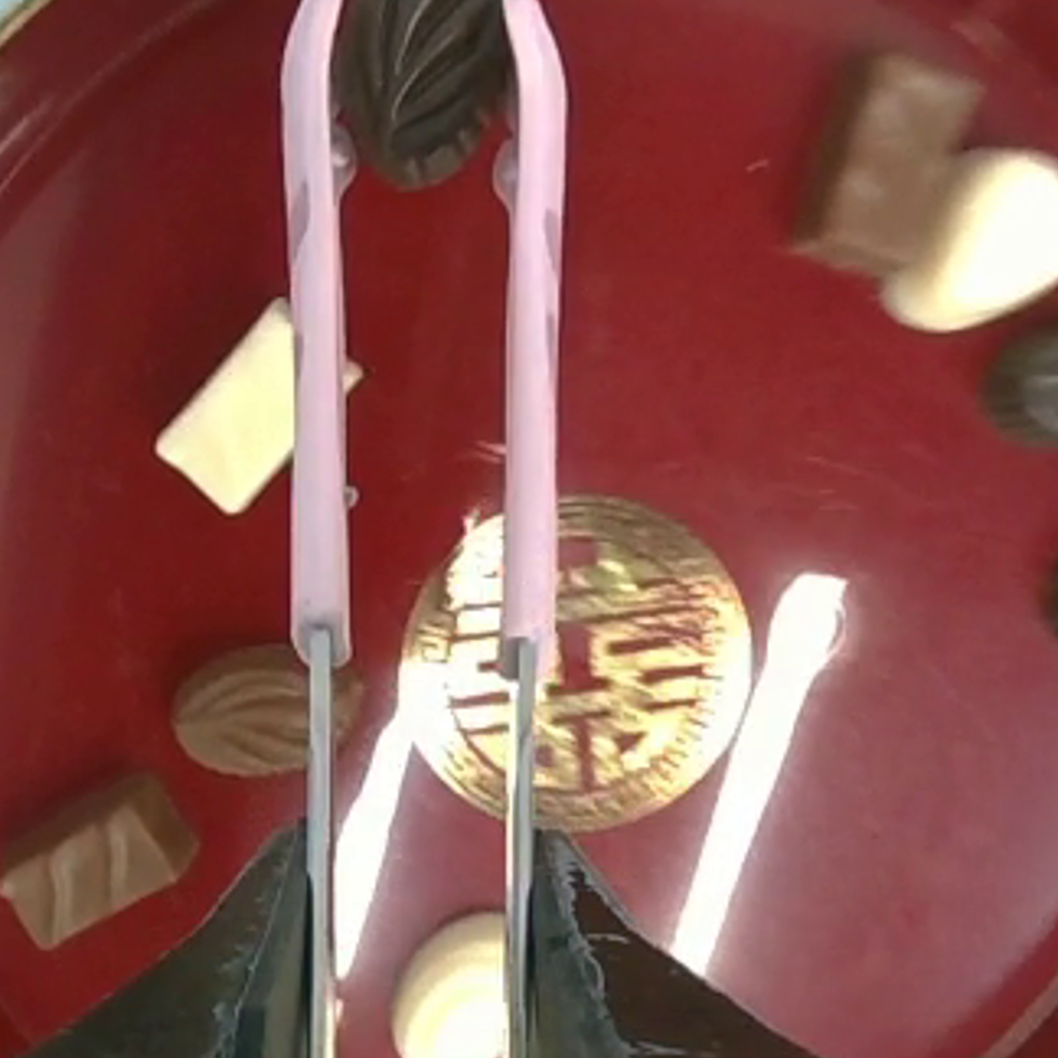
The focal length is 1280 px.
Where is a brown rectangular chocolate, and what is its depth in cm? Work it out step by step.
Location: (112, 850)
Opposite edges: (15, 910), (175, 809)
Apparent span = √((175 - 15)² + (910 - 809)²) = 189 px
Real span ≈ 3.7 cm
Depth = focal length · real span / apparent span = 1280 · 3.7 / 189 = 25.1 cm
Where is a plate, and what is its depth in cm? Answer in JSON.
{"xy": [968, 853], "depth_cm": 27.9}
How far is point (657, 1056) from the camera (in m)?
0.081
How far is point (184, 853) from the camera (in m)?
0.257
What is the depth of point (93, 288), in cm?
23.3
